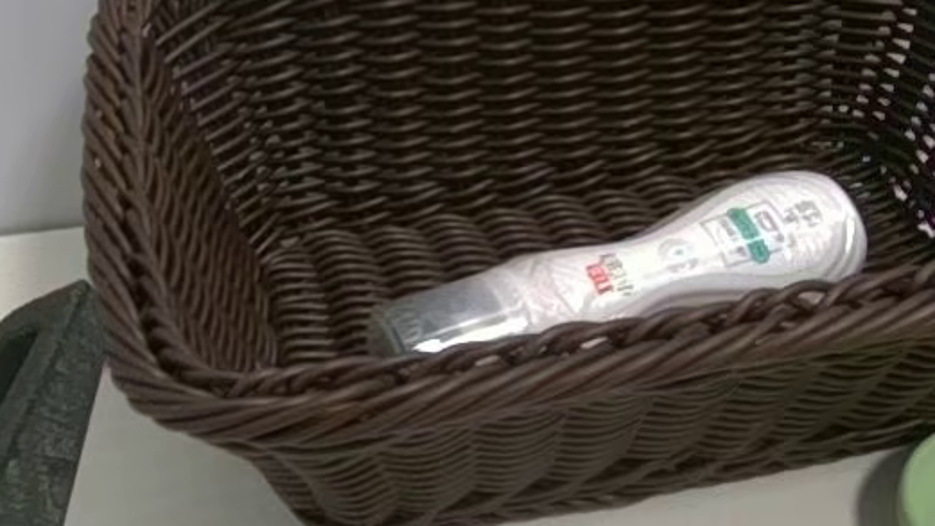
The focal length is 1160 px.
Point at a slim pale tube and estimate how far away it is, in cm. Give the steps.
Position in the image: (629, 275)
Opposite edges: (380, 308), (863, 215)
Span in pixels = √((863 − 380)² + (308 − 215)²) = 492 px
Physical span ≈ 14.9 cm
Depth = focal length × physical span / span in pixels = 1160 × 14.9 / 492 = 35.1 cm
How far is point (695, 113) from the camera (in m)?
0.420
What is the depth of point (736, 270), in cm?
34.0
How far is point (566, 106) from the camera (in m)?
0.409
